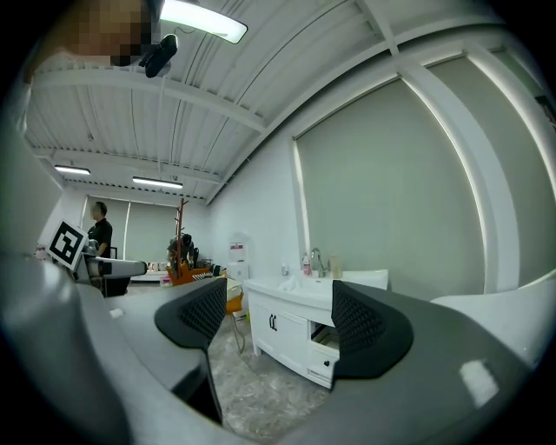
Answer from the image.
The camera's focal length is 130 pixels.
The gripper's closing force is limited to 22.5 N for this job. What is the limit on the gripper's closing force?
22.5 N

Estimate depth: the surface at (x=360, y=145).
1.09 m

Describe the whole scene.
A wide fisheye view shows a bright room with white walls, a ribbed white ceiling and strip lights, with the gripper's dark jaws in the foreground. A white cabinet with a faucet and some bottles on top stands near a large covered window. Farther back on the left, a person in dark clothes stands near a wooden coat stand.

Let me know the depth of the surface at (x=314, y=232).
1.38 m

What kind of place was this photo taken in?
A large indoor room

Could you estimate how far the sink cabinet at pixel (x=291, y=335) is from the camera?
0.66 m

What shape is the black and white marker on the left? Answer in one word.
Square

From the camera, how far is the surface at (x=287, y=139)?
1.63 m

